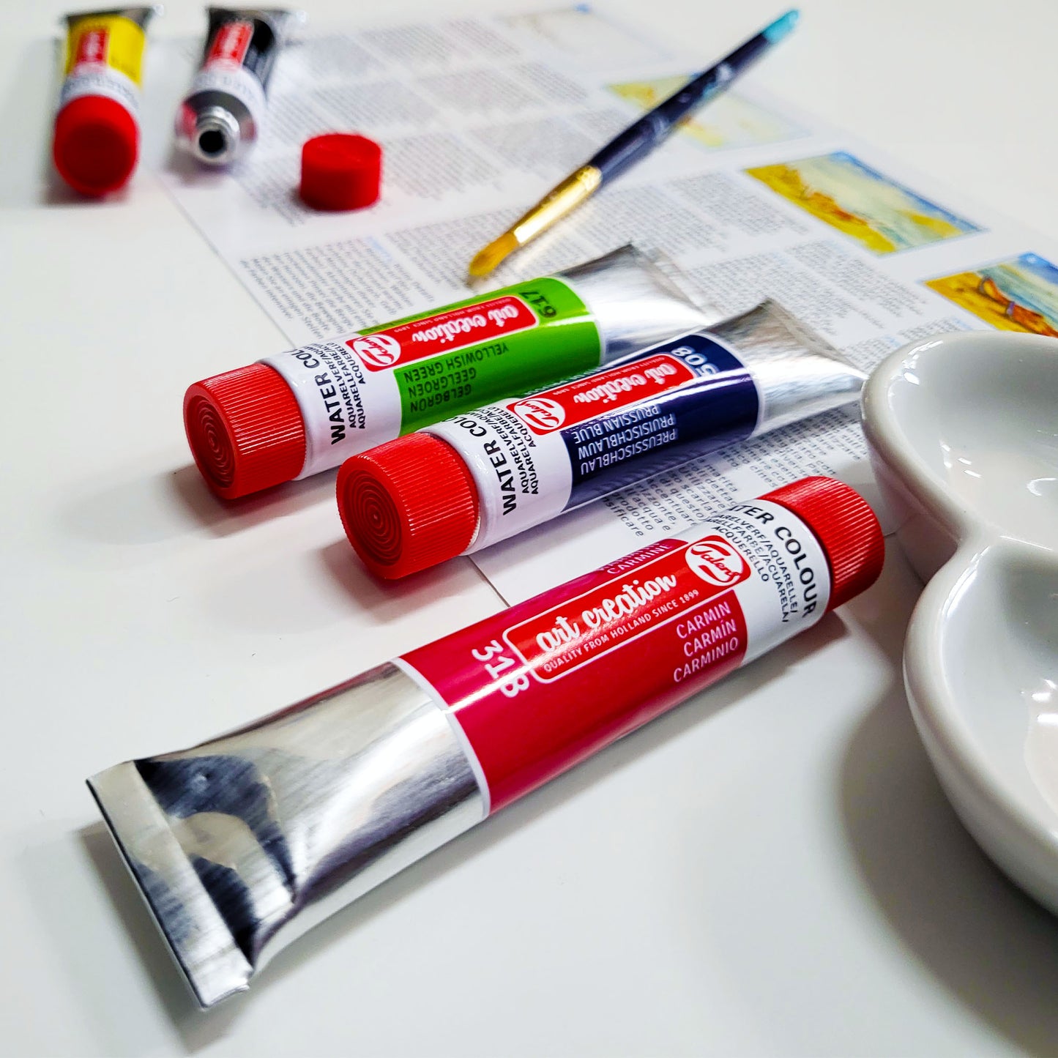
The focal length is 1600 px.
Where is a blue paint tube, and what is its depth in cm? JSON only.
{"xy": [583, 437], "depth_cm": 23.4}
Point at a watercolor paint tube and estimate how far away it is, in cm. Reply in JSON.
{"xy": [463, 725], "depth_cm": 19.3}
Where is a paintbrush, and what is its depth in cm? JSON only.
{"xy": [630, 146], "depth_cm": 34.4}
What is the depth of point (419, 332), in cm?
24.9
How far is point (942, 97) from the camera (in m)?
0.41
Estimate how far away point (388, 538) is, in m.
0.22
